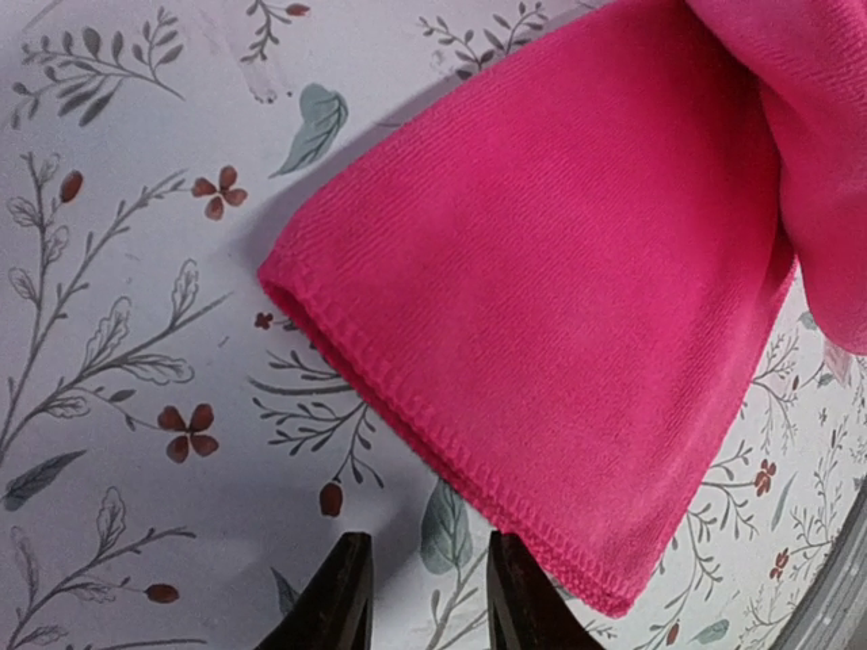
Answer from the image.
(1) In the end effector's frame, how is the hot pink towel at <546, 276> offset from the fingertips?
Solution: 1.2 in right, then 1.9 in up, then 1.8 in forward
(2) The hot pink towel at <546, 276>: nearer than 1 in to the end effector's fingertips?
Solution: No
